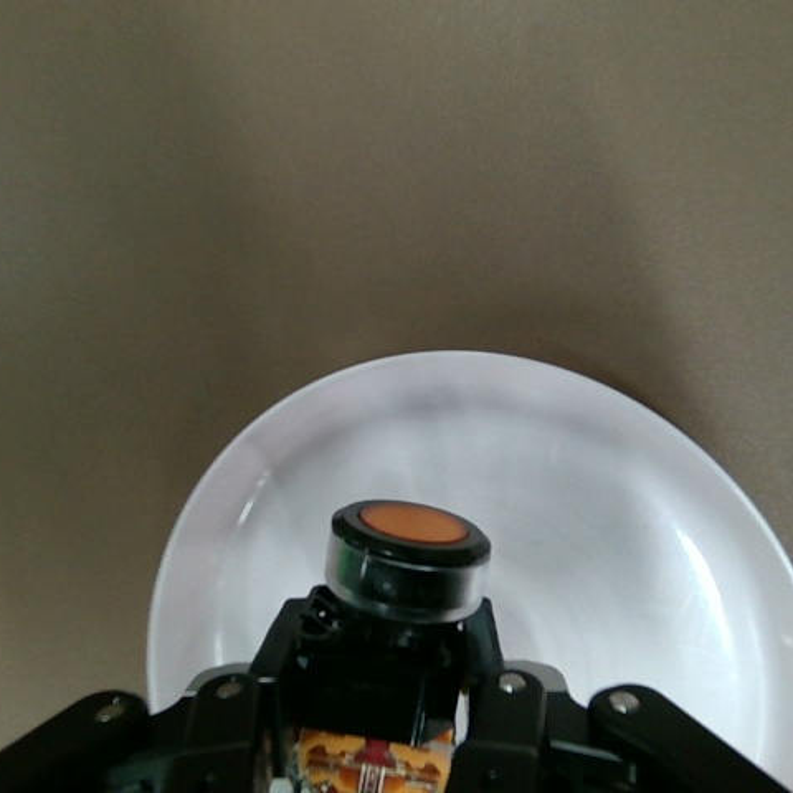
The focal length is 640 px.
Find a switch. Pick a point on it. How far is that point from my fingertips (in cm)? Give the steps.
Where the fingertips would meet: at (386, 631), depth ≈ 16.4 cm
Switch: at (403, 557), depth ≈ 12.8 cm
Ahead = object depth - fingertip depth = 12.8 - 16.4 = -3.6 cm
Right of the fingertips ≈ 0.6 cm
Down from the fingertips ≈ -2.8 cm
Distance = √(ahead² + right² + down²) = √((-3.6)² + 0.6² + (-2.8)²) = 4.6 cm
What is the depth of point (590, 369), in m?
0.177
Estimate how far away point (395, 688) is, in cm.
12.7
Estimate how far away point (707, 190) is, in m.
0.170
